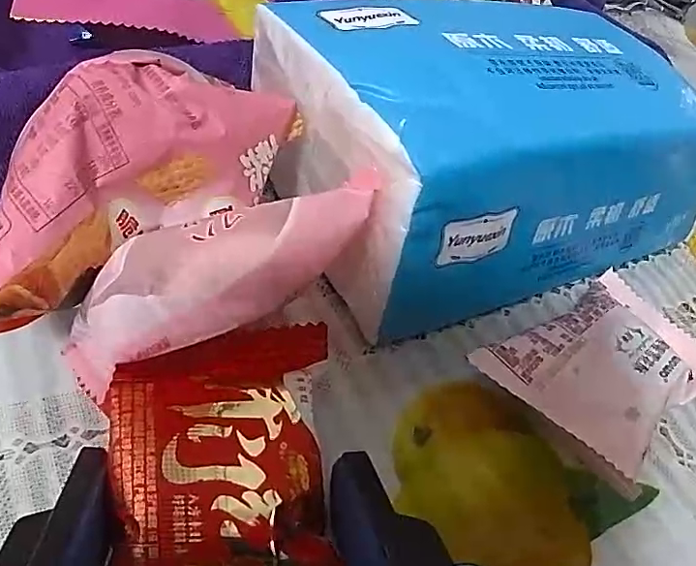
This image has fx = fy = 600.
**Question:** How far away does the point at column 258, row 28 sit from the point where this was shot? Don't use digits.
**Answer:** one hundred sixty-two millimetres

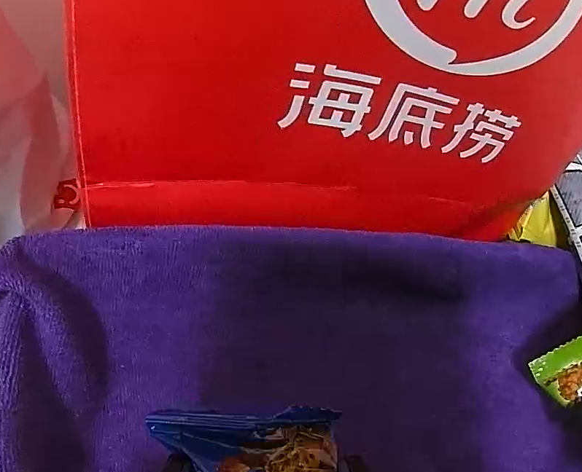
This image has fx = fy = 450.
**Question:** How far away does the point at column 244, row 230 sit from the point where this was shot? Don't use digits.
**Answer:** one hundred sixty-nine millimetres

